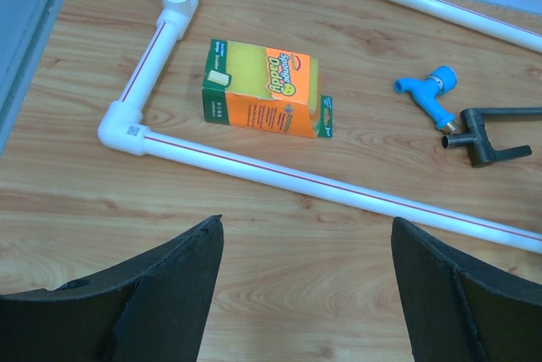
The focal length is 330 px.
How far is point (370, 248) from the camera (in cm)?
38.6
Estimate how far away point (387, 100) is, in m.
0.47
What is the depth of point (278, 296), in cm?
34.3
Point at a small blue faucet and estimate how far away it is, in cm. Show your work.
Pixel: (424, 90)
Opposite edges: (423, 109), (454, 74)
Apparent size = √((454 - 423)² + (109 - 74)²) = 47 px
Actual size ≈ 7.1 cm
Distance from the camera = focal length · actual size / apparent size = 330 · 7.1 / 47 = 49.9 cm
